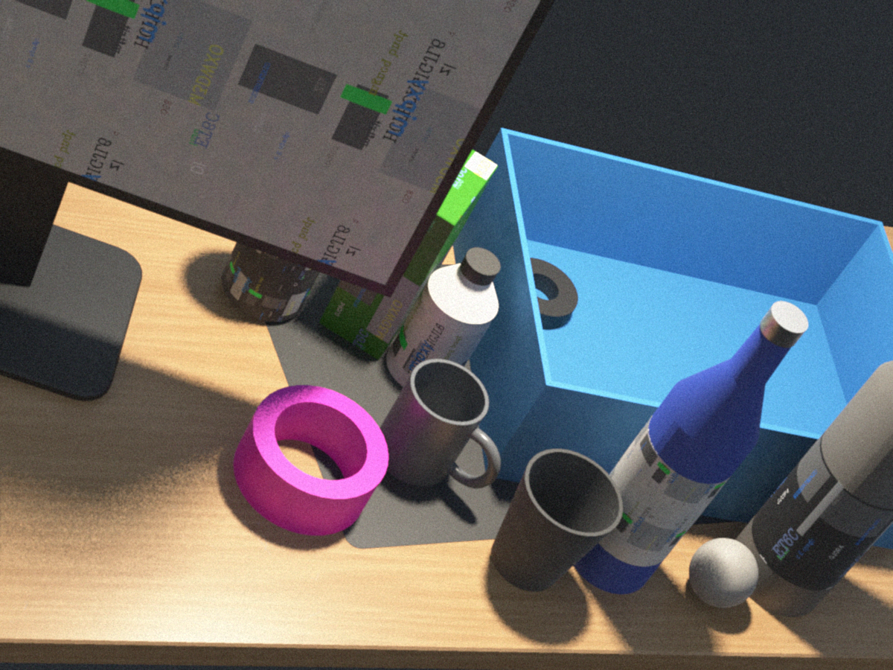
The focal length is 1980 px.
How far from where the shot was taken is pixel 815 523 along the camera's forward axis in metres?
1.585

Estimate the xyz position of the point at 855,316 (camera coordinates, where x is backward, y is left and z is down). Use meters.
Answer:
(-1.890, -0.391, -0.018)

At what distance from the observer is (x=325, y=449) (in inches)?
62.00

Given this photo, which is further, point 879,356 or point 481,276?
point 879,356

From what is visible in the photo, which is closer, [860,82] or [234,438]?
[234,438]

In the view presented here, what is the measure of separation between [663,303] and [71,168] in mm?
640

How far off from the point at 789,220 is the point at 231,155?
0.646 metres

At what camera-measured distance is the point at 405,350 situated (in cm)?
164.4

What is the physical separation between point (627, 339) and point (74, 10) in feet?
2.165

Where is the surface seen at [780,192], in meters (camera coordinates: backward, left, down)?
(-3.547, -0.599, -0.256)

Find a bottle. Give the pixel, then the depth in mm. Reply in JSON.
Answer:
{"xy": [447, 316], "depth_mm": 1599}

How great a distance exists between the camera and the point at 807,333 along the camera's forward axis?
1925mm

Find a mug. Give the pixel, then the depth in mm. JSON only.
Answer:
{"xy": [433, 436], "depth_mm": 1550}

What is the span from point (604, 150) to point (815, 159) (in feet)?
1.559

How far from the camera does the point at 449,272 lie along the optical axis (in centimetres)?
160.7

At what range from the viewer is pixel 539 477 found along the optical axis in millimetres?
1556

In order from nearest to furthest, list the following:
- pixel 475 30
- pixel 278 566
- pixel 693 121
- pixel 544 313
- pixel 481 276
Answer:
pixel 475 30 → pixel 278 566 → pixel 481 276 → pixel 544 313 → pixel 693 121

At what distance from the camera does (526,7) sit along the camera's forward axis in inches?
52.19

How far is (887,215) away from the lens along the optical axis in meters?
3.634
